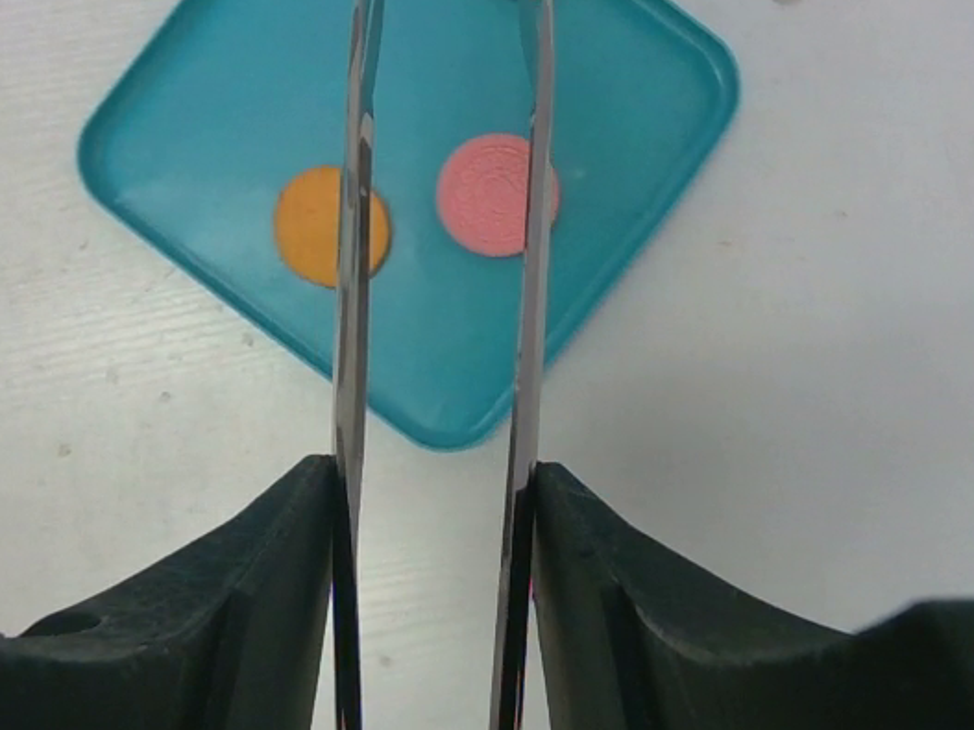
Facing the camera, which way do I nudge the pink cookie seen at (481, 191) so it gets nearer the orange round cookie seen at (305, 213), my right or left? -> right
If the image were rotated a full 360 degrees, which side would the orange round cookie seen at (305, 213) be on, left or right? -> left
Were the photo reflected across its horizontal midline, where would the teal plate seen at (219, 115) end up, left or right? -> left
